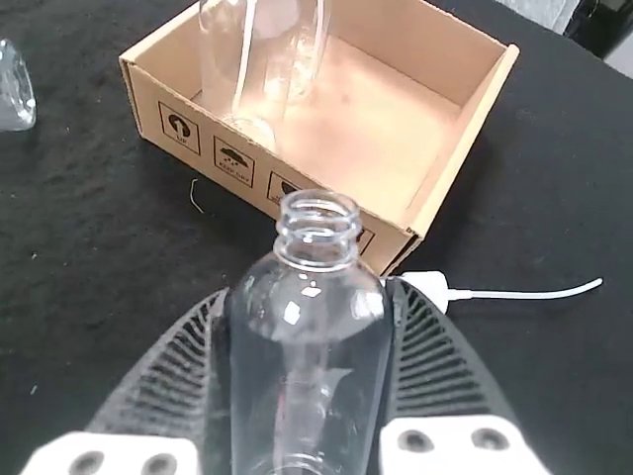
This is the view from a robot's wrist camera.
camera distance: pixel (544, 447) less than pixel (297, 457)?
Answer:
Nope.
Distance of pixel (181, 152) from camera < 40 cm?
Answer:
Yep.
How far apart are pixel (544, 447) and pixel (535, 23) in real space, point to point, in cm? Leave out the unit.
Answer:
32.3
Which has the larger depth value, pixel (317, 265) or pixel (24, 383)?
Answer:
pixel (24, 383)
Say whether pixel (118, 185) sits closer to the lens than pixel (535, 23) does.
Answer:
Yep.
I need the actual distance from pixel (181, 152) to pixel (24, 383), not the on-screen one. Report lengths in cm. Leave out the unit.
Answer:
12.5
